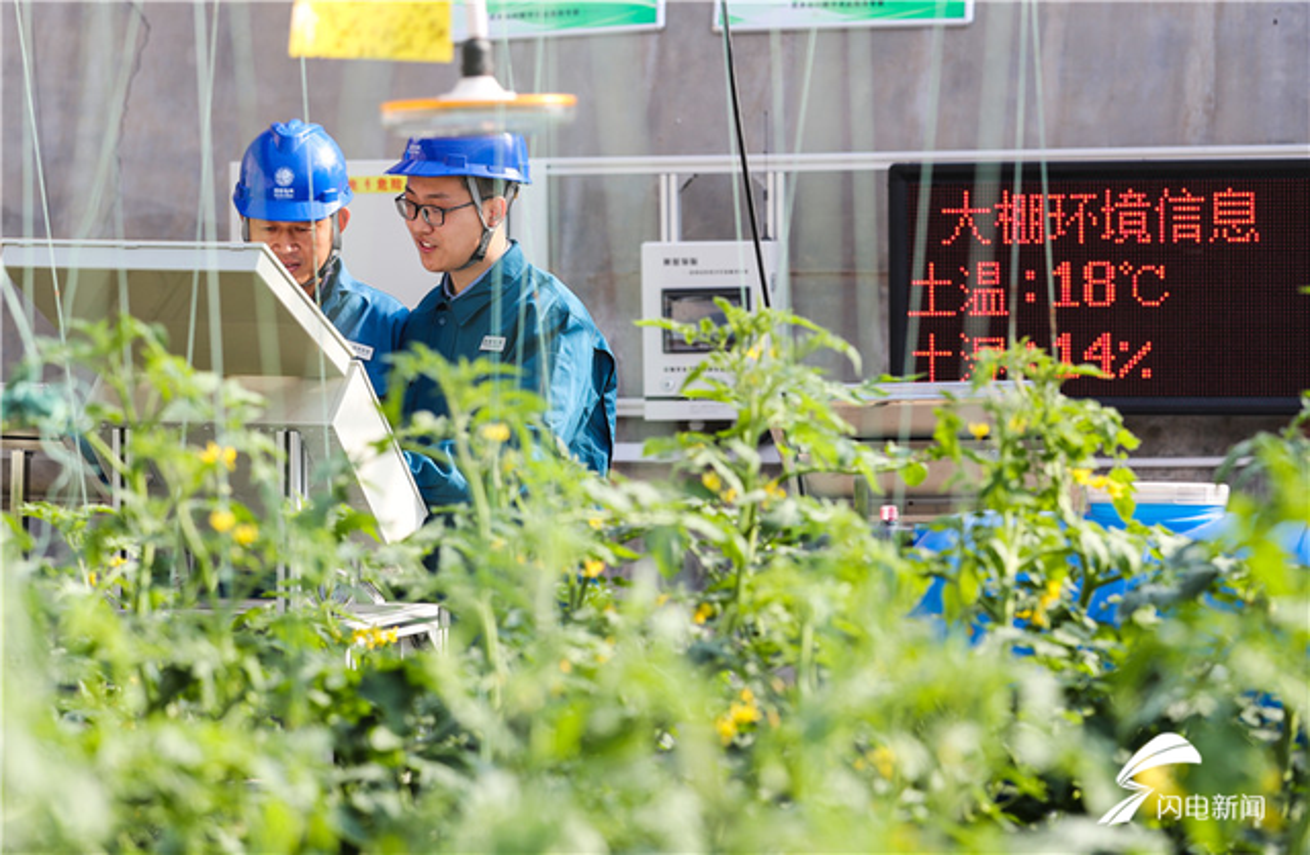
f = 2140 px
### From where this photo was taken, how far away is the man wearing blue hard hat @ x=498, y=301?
Roughly 12.5 feet.

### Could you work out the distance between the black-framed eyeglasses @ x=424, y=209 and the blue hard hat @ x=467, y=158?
approx 0.4 feet

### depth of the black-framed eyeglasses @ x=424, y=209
Around 13.1 feet.

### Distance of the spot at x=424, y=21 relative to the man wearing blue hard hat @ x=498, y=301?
The distance is about 4.3 feet.

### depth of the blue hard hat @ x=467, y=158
Depth: 13.0 feet.

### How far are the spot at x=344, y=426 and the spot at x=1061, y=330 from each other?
Around 10.1 feet.

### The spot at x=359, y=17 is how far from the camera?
Roughly 8.3 feet from the viewpoint.

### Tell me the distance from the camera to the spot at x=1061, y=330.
The spot at x=1061, y=330 sits about 18.0 feet away.

